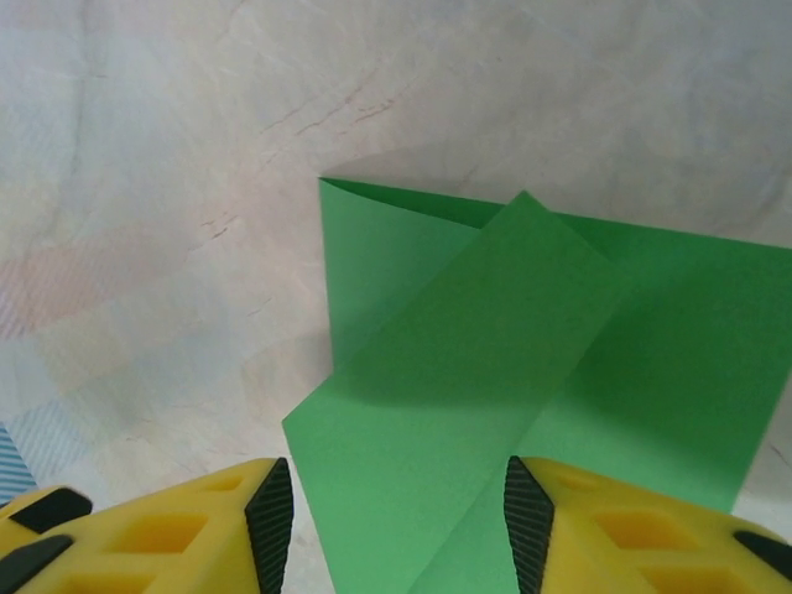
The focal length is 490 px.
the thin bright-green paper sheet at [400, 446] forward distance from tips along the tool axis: 0.017 m
